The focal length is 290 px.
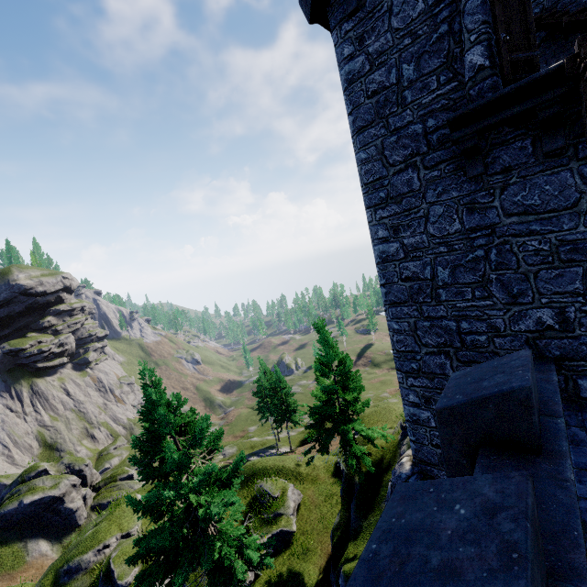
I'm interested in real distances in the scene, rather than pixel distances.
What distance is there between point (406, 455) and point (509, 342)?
17.7ft

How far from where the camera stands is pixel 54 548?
979 inches

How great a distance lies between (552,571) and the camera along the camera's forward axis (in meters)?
2.56

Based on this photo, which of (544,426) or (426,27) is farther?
(426,27)

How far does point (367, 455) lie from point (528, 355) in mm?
14756

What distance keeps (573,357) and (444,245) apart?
11.4ft

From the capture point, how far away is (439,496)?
2723 millimetres

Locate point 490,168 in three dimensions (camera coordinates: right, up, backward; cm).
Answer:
(425, 271, -635)

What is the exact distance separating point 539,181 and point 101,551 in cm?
2578

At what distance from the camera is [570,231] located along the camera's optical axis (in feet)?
18.7

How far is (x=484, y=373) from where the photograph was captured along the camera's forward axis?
15.5 ft

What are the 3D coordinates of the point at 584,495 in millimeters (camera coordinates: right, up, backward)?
(4225, -2934, -4258)

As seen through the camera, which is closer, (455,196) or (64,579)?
(455,196)

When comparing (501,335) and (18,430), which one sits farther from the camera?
(18,430)

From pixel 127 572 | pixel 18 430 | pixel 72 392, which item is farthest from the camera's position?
pixel 72 392

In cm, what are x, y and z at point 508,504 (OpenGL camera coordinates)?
(164, -162, -224)

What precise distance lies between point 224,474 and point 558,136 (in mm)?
14710

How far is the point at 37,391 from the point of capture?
5747cm

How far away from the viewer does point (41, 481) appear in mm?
26234

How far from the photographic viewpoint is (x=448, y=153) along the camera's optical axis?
681cm

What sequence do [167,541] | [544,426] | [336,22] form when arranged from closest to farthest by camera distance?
[544,426], [336,22], [167,541]

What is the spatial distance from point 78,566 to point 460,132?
85.6 feet

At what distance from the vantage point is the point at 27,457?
5038 cm
